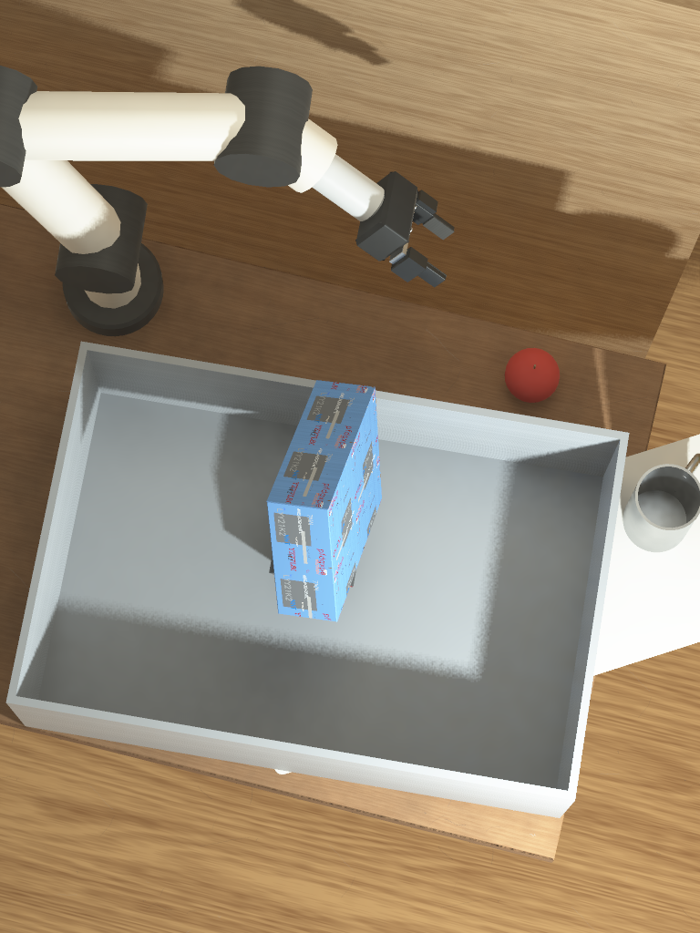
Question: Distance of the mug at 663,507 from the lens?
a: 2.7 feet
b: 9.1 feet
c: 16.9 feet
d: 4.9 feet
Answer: b: 9.1 feet

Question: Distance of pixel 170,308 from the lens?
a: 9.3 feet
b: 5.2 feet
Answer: a: 9.3 feet

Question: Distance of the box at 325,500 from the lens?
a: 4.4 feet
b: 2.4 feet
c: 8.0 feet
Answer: c: 8.0 feet

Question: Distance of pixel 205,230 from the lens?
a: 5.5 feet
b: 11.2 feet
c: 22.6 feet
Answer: b: 11.2 feet

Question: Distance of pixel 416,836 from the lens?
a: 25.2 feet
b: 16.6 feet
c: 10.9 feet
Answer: c: 10.9 feet

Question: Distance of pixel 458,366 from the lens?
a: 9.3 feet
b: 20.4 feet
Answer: a: 9.3 feet

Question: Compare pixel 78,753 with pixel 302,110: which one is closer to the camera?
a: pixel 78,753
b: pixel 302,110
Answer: b: pixel 302,110

